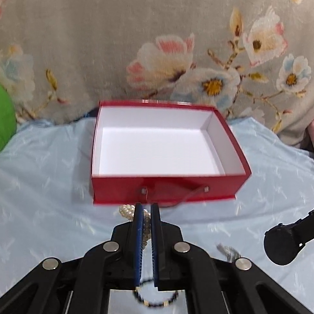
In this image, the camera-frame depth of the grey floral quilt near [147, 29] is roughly 0.41 meters.
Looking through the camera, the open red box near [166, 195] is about 0.39 meters away.
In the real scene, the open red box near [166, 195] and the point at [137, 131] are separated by 0.24 meters, point to point.
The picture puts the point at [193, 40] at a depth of 0.44 meters.
